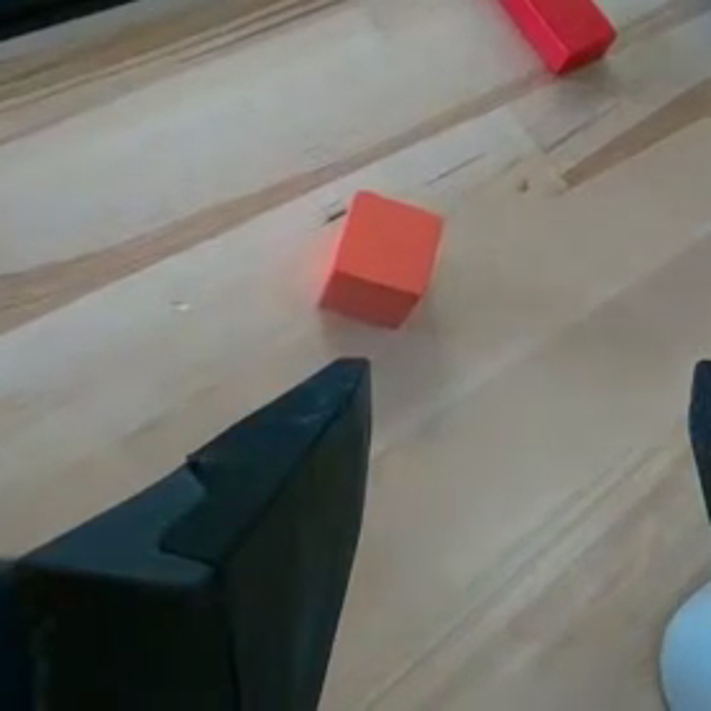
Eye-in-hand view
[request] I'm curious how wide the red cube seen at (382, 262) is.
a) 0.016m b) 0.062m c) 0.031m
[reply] c) 0.031m
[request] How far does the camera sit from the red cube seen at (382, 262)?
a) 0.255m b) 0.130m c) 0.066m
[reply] a) 0.255m
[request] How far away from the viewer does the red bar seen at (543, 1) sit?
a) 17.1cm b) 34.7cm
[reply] b) 34.7cm
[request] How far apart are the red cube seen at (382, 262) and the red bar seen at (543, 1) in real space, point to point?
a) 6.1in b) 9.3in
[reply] a) 6.1in
